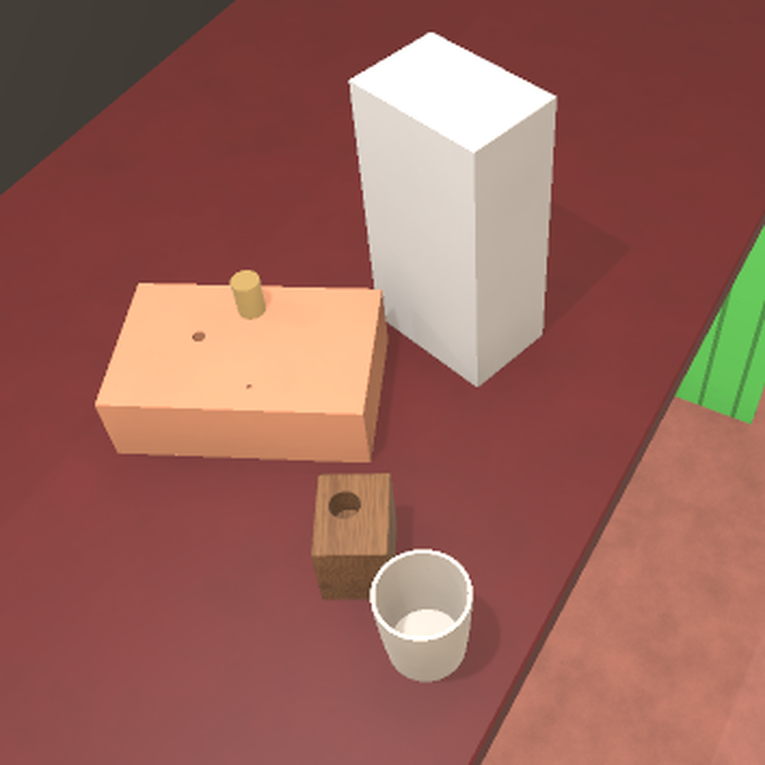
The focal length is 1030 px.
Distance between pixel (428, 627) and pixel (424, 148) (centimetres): 30.0 cm
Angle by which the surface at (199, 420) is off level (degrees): 89 degrees
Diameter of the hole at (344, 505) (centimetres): 2.0 cm
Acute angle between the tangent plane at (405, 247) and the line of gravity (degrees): 0 degrees
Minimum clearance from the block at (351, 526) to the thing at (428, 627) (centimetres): 1.0 cm
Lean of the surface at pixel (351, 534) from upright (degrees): 90 degrees
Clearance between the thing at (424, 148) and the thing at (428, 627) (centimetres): 18.2 cm
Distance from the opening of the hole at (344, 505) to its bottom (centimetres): 2.1 cm
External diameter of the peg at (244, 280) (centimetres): 2.1 cm
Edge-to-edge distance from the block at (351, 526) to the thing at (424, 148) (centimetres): 12.9 cm
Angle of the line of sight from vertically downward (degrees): 40 degrees
